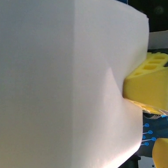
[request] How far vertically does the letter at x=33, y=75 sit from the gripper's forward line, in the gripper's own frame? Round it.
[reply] 3 cm up
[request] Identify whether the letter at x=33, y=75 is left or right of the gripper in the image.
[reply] Left
